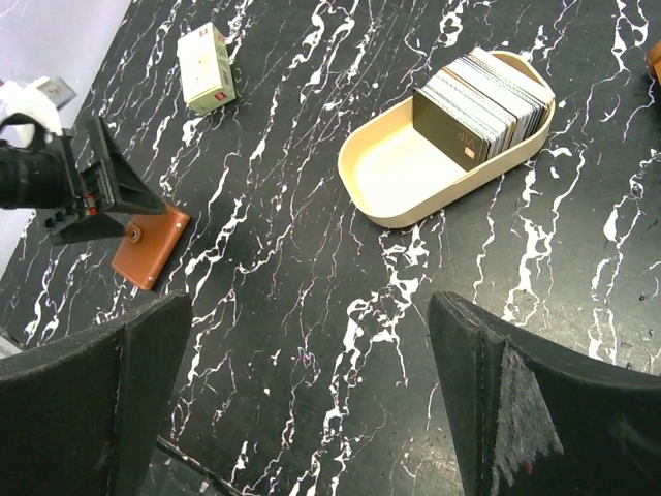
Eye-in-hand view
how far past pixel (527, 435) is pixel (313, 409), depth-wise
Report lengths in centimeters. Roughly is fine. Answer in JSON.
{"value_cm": 30}
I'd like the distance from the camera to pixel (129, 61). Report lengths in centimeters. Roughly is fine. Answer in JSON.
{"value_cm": 64}
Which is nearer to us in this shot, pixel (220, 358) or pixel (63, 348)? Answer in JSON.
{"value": "pixel (63, 348)"}
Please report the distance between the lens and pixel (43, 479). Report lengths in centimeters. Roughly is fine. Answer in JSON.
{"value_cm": 7}
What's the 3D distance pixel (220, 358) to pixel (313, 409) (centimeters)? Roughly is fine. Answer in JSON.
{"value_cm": 12}
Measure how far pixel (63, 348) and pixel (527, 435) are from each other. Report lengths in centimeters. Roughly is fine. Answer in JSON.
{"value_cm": 10}
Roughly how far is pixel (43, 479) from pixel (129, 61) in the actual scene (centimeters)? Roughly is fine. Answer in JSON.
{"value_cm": 72}
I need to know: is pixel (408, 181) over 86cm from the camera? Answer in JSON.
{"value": false}
